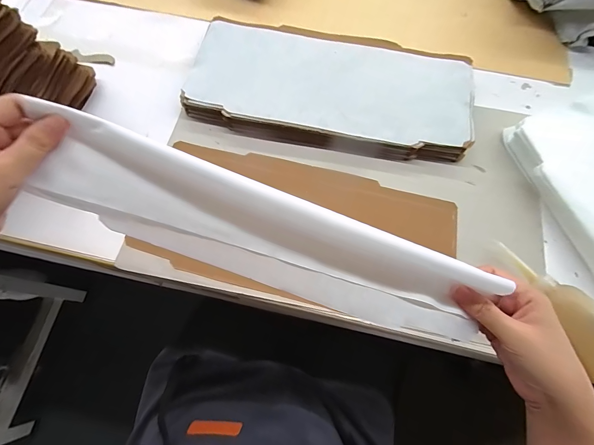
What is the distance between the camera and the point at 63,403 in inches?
37.92

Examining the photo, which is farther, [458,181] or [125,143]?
[458,181]

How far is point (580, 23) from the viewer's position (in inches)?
19.66

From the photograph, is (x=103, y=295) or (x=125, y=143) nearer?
(x=125, y=143)

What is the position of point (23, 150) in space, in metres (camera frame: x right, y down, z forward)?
(-0.217, -0.057, 0.239)

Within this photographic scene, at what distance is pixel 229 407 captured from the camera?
1.331ft

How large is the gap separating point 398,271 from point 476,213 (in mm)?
213

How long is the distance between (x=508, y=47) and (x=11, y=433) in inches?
59.28

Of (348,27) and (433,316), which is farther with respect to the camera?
(348,27)

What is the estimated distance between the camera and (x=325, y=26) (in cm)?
54.8

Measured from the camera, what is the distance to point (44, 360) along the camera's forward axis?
908 mm

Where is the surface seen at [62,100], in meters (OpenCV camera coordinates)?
(-0.343, -0.178, 0.440)

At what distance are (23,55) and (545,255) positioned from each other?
0.727 m

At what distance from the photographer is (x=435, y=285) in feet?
0.922

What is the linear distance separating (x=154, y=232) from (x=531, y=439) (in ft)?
1.287

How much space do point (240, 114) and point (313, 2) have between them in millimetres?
302

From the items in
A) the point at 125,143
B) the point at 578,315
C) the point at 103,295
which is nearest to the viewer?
the point at 125,143

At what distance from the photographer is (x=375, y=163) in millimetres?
453

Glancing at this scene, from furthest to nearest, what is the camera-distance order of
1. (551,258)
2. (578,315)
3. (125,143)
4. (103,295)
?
(103,295) > (551,258) > (578,315) > (125,143)

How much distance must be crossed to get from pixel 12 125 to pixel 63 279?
0.872 meters

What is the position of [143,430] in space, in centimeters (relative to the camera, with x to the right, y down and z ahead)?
(-21.6, 29.5, 42.5)

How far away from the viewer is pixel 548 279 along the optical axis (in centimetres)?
35.5

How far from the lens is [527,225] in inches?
16.28
